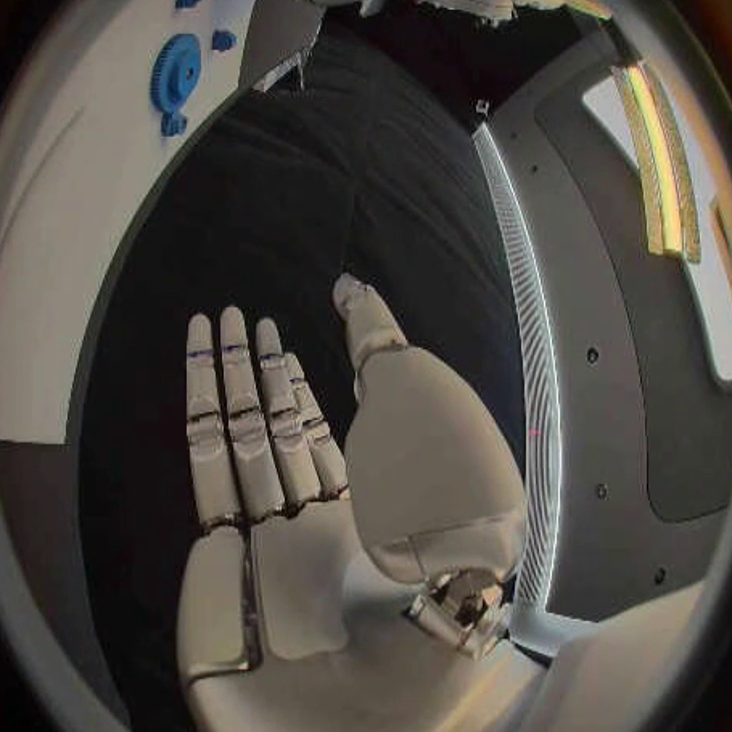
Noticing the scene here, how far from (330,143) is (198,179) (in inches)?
20.21

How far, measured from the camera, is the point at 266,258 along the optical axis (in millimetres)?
486

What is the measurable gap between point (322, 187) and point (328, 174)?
0.073 metres

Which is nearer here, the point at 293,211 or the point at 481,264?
the point at 293,211

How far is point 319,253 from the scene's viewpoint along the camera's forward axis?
568 millimetres

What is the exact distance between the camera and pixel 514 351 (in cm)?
108.4

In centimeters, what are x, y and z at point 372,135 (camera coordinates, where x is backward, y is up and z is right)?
(-84.0, 91.0, 3.6)

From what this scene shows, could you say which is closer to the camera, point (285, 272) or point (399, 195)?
point (285, 272)

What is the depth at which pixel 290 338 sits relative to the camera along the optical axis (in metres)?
0.486

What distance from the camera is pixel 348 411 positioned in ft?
1.721

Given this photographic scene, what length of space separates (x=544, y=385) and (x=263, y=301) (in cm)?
139.2

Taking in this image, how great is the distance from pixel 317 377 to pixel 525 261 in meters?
1.583

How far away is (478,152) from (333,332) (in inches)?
100.71

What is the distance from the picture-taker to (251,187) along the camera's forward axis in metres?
0.490

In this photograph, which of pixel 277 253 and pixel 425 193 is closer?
pixel 277 253

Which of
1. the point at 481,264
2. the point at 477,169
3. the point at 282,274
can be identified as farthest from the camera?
the point at 477,169

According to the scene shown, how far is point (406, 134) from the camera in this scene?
1027mm

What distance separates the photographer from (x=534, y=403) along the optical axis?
1.002 meters

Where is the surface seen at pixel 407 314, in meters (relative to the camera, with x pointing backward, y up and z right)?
(-0.707, 0.137, 0.139)

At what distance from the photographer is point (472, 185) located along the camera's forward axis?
1.340 meters

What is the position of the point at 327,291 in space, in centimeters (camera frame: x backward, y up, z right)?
(-55.9, 15.8, -10.2)

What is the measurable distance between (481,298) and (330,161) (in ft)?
2.826

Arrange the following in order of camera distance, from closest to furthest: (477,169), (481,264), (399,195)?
(399,195) → (481,264) → (477,169)
